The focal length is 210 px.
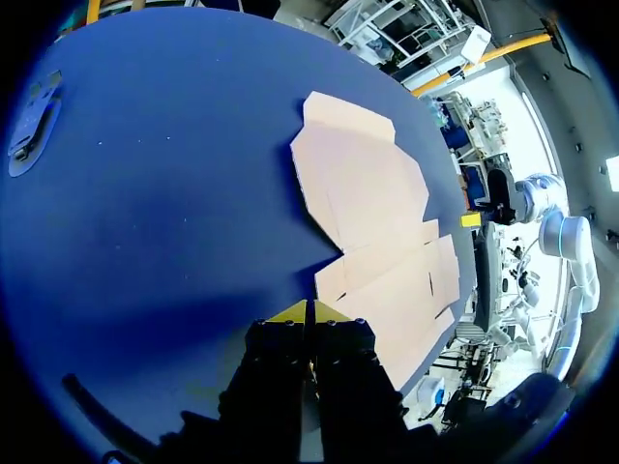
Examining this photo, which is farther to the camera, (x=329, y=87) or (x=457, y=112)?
(x=457, y=112)

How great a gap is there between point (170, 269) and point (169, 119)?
0.116 metres

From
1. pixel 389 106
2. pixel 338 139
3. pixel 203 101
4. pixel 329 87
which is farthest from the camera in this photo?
pixel 389 106

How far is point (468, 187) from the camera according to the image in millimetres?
3252

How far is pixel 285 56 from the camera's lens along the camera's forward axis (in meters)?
0.206

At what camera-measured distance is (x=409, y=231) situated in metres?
0.267

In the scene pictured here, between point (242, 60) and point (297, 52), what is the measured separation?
0.107 metres

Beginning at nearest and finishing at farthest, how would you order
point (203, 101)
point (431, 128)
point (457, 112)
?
point (203, 101) < point (431, 128) < point (457, 112)

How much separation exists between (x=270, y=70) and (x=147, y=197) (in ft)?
0.638

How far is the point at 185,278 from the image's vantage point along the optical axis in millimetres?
110

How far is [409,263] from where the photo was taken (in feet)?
0.835

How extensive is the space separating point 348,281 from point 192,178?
15.8cm

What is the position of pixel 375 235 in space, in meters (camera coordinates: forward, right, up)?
(0.219, 0.072, -0.010)

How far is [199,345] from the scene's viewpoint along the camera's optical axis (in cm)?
10.4

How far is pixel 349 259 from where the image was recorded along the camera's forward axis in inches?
7.46

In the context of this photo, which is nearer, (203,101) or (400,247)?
(203,101)

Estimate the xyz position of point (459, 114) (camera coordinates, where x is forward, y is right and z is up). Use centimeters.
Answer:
(293.2, 310.5, 234.1)

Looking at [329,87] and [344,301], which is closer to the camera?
[344,301]

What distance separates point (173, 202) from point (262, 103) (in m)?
0.126

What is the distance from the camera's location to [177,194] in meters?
0.117

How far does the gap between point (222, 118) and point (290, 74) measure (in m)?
0.122

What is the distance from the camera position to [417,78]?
268.5 cm

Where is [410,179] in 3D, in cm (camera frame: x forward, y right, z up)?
(30.1, 16.3, 7.7)
